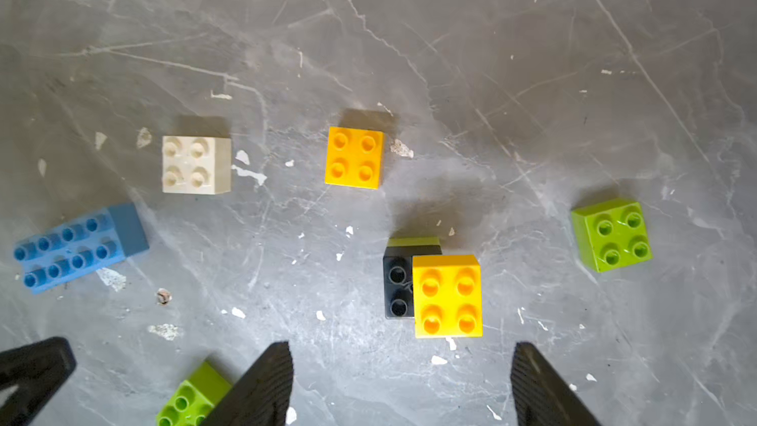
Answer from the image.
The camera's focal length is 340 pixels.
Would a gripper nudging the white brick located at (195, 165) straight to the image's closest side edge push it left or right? left
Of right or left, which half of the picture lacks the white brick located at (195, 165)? right
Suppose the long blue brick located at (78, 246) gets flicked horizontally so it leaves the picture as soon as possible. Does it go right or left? left
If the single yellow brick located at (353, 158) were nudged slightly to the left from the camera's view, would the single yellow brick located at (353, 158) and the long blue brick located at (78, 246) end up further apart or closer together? closer together
